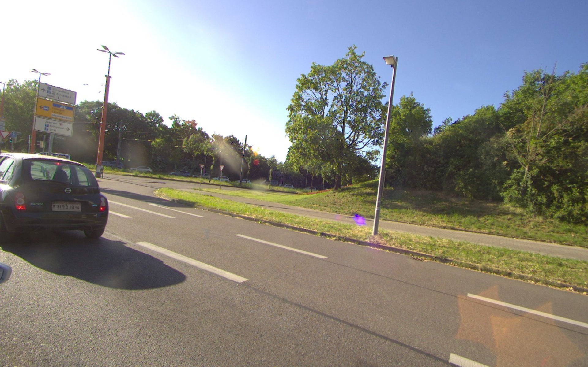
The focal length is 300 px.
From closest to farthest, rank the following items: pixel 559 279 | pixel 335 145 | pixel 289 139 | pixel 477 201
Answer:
pixel 559 279 → pixel 477 201 → pixel 335 145 → pixel 289 139

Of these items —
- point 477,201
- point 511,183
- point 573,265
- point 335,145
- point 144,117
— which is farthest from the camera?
point 144,117

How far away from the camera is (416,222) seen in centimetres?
1596

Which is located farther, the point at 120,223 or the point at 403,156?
the point at 403,156

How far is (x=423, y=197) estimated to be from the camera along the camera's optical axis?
777 inches

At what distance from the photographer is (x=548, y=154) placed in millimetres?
16831

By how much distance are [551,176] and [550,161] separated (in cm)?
75

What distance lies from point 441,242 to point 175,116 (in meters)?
77.7

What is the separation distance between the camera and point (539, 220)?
1482 cm

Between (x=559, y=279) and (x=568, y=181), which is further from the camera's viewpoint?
(x=568, y=181)

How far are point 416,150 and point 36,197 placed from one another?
21.2 meters

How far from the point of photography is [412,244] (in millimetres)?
9835

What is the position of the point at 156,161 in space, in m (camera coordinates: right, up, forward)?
(-32.87, 6.82, 71.75)

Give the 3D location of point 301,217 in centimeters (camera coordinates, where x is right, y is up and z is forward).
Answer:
(29, -119, 1440)

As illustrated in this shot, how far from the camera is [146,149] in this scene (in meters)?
68.3

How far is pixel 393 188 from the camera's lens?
22386 mm

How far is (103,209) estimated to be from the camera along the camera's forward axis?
6.07 m

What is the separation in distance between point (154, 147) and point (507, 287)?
244 feet

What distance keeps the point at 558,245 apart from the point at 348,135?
17.4 meters

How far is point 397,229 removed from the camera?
1348 centimetres

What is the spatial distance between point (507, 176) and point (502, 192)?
100 cm

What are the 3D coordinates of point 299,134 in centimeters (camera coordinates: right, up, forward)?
(28, 405, 2210)
